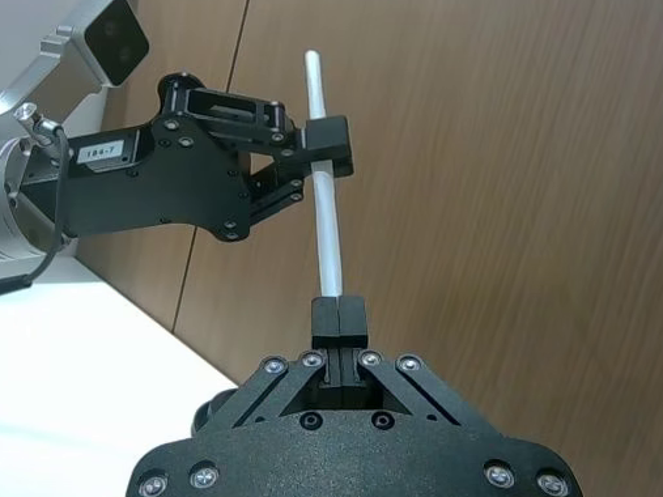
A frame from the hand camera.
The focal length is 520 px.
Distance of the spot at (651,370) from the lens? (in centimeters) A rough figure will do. ~36 centimeters.
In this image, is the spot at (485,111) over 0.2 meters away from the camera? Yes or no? Yes.
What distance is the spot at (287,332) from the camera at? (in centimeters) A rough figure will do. ~63 centimeters.
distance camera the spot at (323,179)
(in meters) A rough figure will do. ~0.23 meters.
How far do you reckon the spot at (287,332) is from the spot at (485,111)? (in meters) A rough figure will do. ~0.34 meters.
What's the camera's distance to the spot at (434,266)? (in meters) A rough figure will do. ~0.48 meters.
